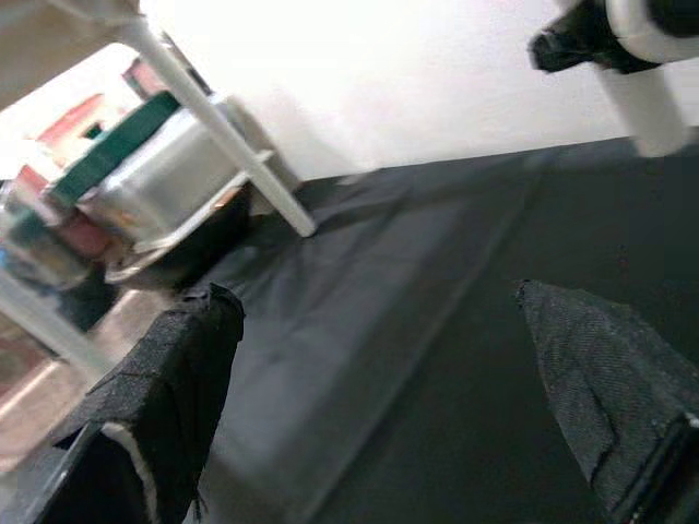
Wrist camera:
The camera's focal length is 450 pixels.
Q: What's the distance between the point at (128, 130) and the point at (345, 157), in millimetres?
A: 401
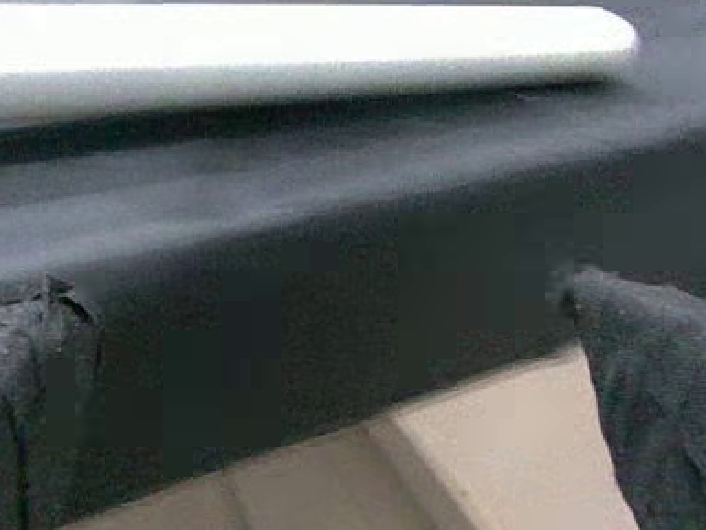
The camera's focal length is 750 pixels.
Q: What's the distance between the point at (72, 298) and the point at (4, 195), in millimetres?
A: 128
